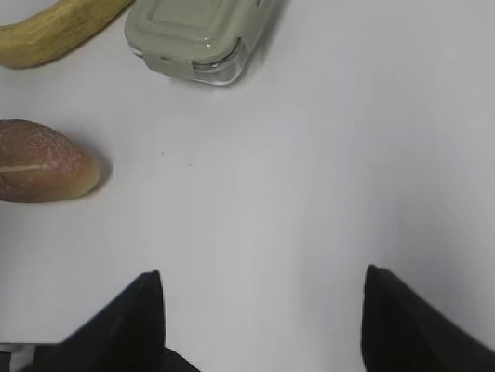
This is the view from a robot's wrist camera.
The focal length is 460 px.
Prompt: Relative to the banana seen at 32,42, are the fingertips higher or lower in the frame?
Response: Lower.

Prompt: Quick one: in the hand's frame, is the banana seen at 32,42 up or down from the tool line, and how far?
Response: Up 0.036 m.

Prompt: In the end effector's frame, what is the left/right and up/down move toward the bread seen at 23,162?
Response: Left 0.171 m, then down 0.037 m.

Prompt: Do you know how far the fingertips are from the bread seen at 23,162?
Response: Approximately 0.287 m.

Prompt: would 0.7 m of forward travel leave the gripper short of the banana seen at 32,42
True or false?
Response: False.

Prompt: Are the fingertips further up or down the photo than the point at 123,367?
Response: Up.

